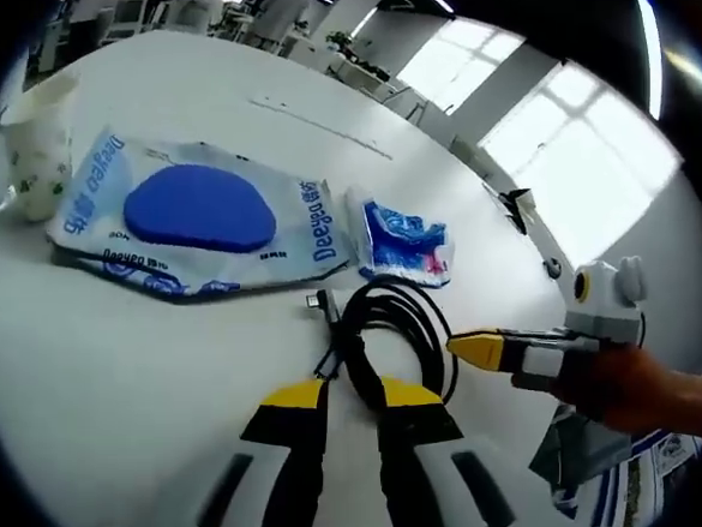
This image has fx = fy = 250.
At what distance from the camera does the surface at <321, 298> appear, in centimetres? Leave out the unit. 16.1
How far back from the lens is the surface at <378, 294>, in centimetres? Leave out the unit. 21.0
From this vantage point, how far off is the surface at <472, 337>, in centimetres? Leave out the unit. 17.8
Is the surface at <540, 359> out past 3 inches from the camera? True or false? True
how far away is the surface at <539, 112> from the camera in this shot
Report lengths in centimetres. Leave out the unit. 181.4
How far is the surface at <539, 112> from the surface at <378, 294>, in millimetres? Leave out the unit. 3094
